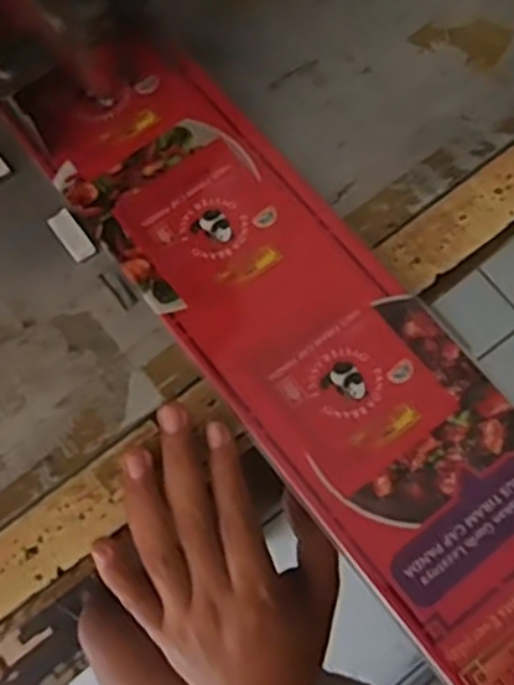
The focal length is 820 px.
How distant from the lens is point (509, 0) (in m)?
0.47

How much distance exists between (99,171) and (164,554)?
205 millimetres

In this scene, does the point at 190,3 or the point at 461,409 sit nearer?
the point at 461,409

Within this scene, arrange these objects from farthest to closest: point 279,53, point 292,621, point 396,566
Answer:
point 279,53, point 292,621, point 396,566

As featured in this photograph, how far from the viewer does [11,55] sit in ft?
1.41

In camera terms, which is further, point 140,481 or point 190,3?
point 190,3

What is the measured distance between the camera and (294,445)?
1.284 feet

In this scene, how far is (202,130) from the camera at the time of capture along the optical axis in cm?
45.5

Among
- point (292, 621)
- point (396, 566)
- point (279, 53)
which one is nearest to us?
point (396, 566)

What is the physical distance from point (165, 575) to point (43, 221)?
19.4 cm

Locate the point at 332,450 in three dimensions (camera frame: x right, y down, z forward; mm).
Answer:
(36, 51, 389)

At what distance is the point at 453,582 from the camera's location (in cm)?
36.3

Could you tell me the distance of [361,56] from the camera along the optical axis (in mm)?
466

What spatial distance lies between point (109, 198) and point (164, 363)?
0.319 ft

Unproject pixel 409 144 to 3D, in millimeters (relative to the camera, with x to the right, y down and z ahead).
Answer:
(83, -107, 444)

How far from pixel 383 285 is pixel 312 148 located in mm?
90

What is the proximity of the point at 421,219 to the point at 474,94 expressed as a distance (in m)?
0.08

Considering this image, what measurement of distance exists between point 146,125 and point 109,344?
0.418 ft

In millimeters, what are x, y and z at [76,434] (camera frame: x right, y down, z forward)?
(-87, 45, 405)

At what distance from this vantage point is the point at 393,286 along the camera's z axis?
0.41 meters

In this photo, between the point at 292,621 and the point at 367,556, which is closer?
the point at 367,556

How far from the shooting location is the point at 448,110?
449mm

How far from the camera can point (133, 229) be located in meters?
0.44
